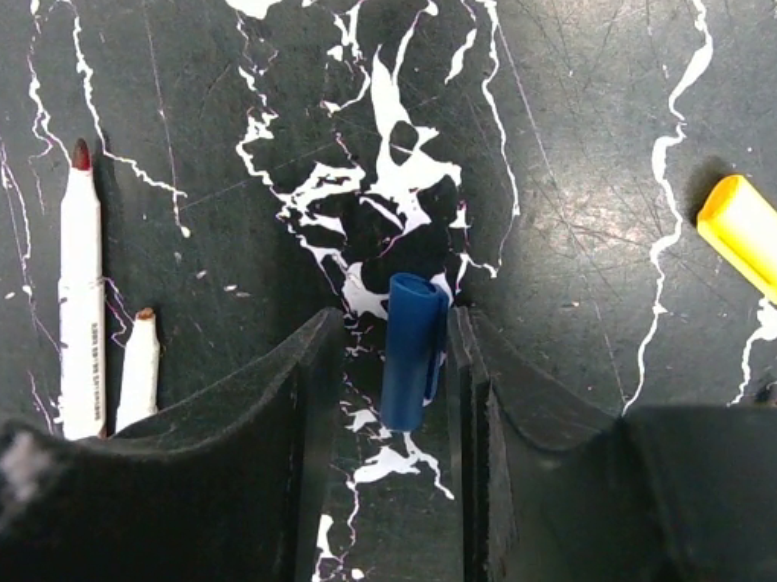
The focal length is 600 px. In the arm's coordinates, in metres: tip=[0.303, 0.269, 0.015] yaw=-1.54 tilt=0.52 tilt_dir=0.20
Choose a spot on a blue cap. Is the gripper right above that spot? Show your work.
Blue cap: pixel (416, 303)
Going straight down, the gripper lands at: (393, 319)
Gap right in the image ~ 0.006 m
Gap up in the image ~ 0.007 m
Image right, in the arm's axes = (cos(yaw), sin(yaw)) = (cos(-1.54), sin(-1.54)) = (0.031, -1.000)
Image up, in the arm's axes = (-sin(yaw), cos(yaw)) = (1.000, 0.031)
Move = gap right * image right + gap up * image up = 0.006 * (0.031, -1.000) + 0.007 * (1.000, 0.031) = (0.007, -0.006) m
Goal = tip + move = (0.303, 0.269) + (0.007, -0.006) = (0.310, 0.263) m
Distance to move = sqrt(0.007**2 + (-0.006)**2) = 0.009 m
Lined up (within 0.02 m)? 0.009 < 0.02, so yes
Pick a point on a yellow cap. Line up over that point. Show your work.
Yellow cap: pixel (738, 223)
Going straight down, the gripper lands at: (393, 319)
Gap right in the image ~ 0.076 m
Gap up in the image ~ 0.030 m
Image right, in the arm's axes = (cos(yaw), sin(yaw)) = (cos(-1.54), sin(-1.54)) = (0.031, -1.000)
Image up, in the arm's axes = (-sin(yaw), cos(yaw)) = (1.000, 0.031)
Move = gap right * image right + gap up * image up = 0.076 * (0.031, -1.000) + 0.030 * (1.000, 0.031) = (0.032, -0.075) m
Goal = tip + move = (0.303, 0.269) + (0.032, -0.075) = (0.335, 0.194) m
Distance to move = sqrt(0.032**2 + (-0.075)**2) = 0.082 m
Lined up before the move (within 0.02 m)? 0.082 >= 0.02, so no
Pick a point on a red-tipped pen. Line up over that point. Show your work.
Red-tipped pen: pixel (81, 151)
Going straight down, the gripper lands at: (393, 319)
Gap right in the image ~ -0.071 m
Gap up in the image ~ 0.041 m
Image right, in the arm's axes = (cos(yaw), sin(yaw)) = (cos(-1.54), sin(-1.54)) = (0.031, -1.000)
Image up, in the arm's axes = (-sin(yaw), cos(yaw)) = (1.000, 0.031)
Move = gap right * image right + gap up * image up = -0.071 * (0.031, -1.000) + 0.041 * (1.000, 0.031) = (0.039, 0.072) m
Goal = tip + move = (0.303, 0.269) + (0.039, 0.072) = (0.342, 0.341) m
Distance to move = sqrt(0.039**2 + 0.072**2) = 0.082 m
Lined up before the move (within 0.02 m)? 0.082 >= 0.02, so no
